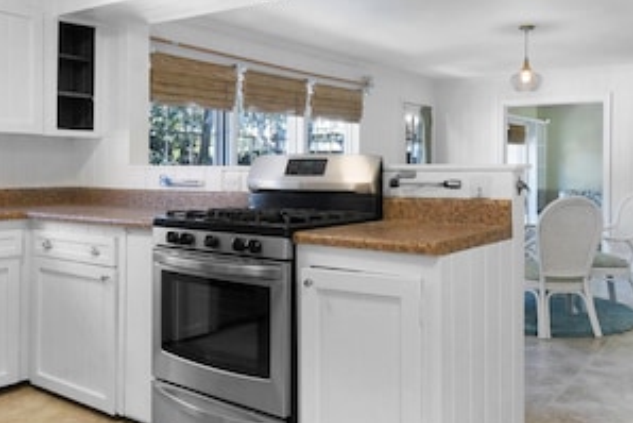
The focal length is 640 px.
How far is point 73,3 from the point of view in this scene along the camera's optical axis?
11.6 ft

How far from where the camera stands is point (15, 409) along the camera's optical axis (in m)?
3.03

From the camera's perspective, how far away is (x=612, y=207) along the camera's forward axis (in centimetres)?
673

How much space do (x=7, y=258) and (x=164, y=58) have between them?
2142 millimetres

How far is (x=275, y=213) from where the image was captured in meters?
2.55

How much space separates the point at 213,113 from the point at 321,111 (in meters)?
1.35

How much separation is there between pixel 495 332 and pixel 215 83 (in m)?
3.63

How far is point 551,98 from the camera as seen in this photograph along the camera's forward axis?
23.0ft

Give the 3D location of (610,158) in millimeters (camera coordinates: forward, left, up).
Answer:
(6711, -3169, 579)

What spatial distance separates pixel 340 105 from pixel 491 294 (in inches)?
182

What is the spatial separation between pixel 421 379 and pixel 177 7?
2.48 m

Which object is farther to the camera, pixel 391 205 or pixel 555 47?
pixel 555 47

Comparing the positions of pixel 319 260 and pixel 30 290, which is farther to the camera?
pixel 30 290

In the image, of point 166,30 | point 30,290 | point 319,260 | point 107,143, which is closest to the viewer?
point 319,260

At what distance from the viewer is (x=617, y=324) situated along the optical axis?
171 inches

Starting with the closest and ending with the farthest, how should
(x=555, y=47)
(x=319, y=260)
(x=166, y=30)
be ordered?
(x=319, y=260), (x=166, y=30), (x=555, y=47)

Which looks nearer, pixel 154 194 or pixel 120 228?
pixel 120 228

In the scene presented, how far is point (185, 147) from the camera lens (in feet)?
16.9

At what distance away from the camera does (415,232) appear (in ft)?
6.79

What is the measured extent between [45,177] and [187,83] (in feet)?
4.73

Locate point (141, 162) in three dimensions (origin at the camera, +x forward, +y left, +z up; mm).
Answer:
(3880, 1041, 301)

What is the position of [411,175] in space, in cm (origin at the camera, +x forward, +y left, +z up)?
(252, -38, 15)

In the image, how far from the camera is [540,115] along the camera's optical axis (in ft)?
29.4
